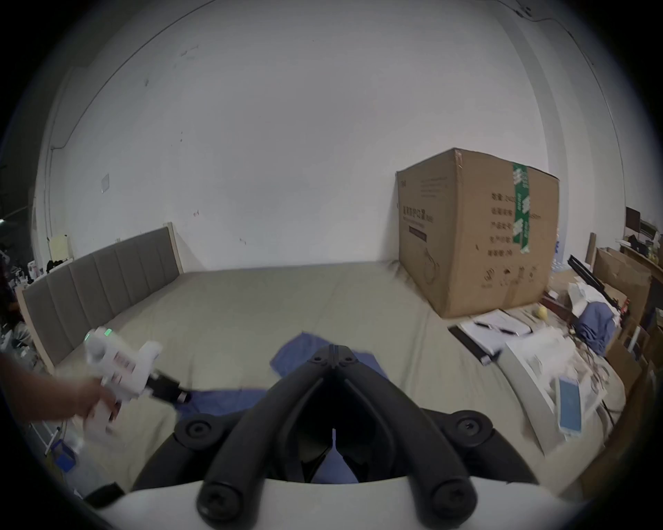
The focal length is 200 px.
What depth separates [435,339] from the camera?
456mm

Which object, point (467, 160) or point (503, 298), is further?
point (503, 298)

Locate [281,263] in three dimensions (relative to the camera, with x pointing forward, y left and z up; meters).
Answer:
(1.158, 0.296, 0.012)

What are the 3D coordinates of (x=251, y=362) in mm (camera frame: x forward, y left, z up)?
(426, 198, -240)

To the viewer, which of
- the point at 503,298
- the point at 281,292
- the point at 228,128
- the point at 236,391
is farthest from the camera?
the point at 228,128

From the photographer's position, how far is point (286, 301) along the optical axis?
718mm

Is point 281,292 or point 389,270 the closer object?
point 281,292

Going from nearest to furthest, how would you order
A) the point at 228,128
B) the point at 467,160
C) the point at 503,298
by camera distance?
1. the point at 467,160
2. the point at 503,298
3. the point at 228,128

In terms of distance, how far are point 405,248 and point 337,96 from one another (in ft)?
3.047

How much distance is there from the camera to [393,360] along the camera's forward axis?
408 mm

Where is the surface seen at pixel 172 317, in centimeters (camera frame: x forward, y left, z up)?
(60.9, 64.1, -21.1)

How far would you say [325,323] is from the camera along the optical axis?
57.7cm

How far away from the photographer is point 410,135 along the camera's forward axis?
878 millimetres

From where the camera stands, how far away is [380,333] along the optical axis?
0.512m

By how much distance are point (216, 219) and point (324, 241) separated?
70.4 cm

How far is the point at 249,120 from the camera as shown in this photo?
881 millimetres

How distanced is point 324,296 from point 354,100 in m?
1.042

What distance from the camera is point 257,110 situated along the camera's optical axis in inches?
33.80

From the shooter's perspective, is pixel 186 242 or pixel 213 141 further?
pixel 186 242

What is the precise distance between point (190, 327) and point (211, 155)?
101.7 cm

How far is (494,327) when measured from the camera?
42.1 cm

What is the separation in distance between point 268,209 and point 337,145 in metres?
0.523

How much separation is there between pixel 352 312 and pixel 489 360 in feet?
1.407
